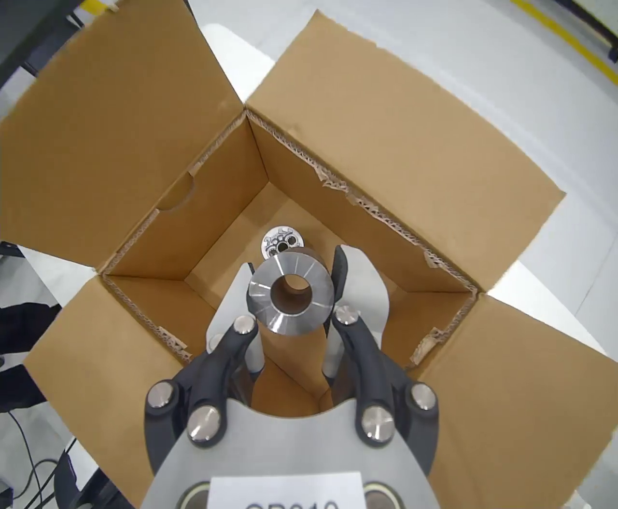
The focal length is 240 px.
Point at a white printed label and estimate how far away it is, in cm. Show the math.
Pixel: (320, 490)
Edge pixels: (209, 490), (362, 490)
Apparent size = 362 - 209 = 153 px
True size: about 3.3 cm
Distance from the camera = focal length * true size / apparent size = 240 * 3.3 / 153 = 5.2 cm
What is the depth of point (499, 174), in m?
0.206
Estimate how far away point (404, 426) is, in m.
0.064
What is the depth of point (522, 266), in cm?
35.3
